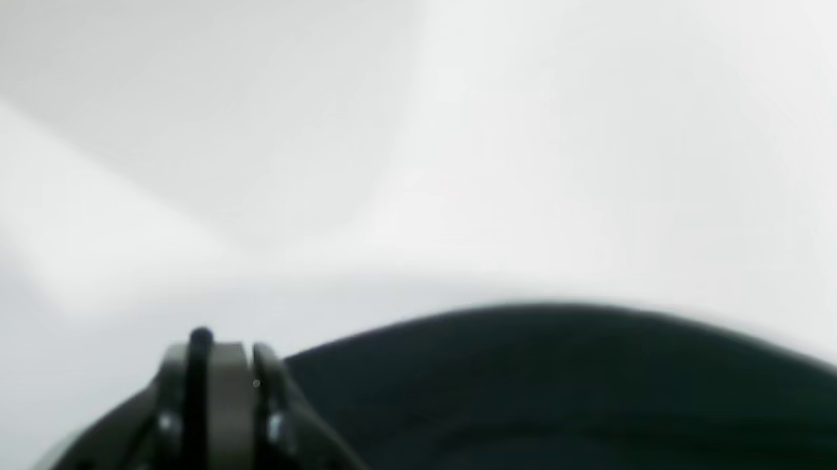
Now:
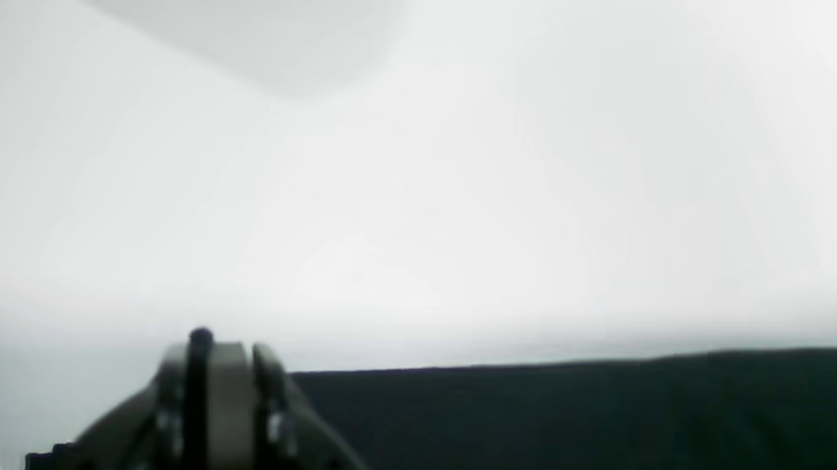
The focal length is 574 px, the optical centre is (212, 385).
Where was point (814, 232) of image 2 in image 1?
out of view
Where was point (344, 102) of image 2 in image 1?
[327, 271]
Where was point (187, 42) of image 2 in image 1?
[127, 165]
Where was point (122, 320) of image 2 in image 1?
out of view
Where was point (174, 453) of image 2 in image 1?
on the gripper
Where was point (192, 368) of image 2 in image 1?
on the gripper
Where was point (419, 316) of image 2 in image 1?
out of view
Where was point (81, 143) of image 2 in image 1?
out of view
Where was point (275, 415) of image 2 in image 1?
on the gripper
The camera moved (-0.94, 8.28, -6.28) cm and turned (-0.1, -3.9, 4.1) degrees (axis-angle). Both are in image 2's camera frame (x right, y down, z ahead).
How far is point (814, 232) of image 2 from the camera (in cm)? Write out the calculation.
In image 1: out of view, so can't triangulate
Estimated depth ≈ 22.6 cm
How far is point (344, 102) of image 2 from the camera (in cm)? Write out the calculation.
In image 1: (327, 271)
Lens distortion: small
Without the rotation = (327, 271) rotated by (0.1, 3.9, -4.1) degrees = (360, 259)
Disparity in y = 259 - 102 = 157 px
Pixels from centre = 259 - 385 = -126 px
Depth = (focal length · move down - pixels from centre · move ahead) / disparity = (574 · 8.28 - (-126) · (-6.28)) / 157 = (4752.72 - 791.28) / 157 = 3961.44 / 157 = 25.2 cm
